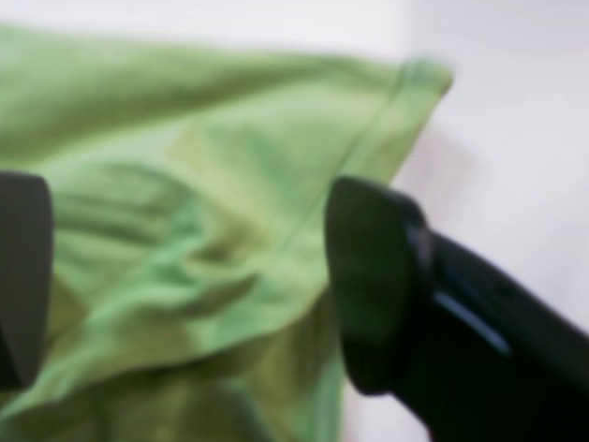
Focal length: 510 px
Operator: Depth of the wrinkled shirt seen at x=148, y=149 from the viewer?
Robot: roughly 16.4 centimeters
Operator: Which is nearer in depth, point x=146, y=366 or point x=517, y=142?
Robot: point x=146, y=366
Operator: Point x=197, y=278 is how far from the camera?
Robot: roughly 15.5 centimeters
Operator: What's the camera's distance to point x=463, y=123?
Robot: roughly 22.0 centimeters
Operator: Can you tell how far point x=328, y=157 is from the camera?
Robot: roughly 18.0 centimeters
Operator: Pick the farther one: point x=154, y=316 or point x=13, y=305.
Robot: point x=154, y=316
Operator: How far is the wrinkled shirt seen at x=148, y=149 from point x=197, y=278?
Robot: roughly 4.6 centimeters
